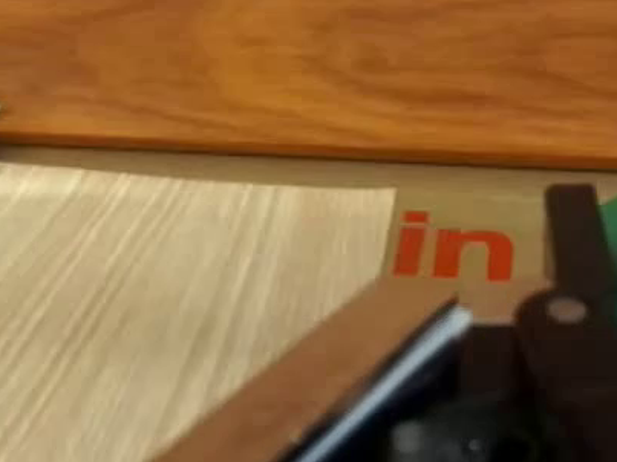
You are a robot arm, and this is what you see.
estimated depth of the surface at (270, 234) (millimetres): 324
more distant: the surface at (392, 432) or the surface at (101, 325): surface at (101, 325)
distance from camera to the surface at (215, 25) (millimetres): 334
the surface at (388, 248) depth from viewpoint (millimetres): 314
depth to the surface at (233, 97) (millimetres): 340
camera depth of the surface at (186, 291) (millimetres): 307
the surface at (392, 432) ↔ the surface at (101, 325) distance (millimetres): 195
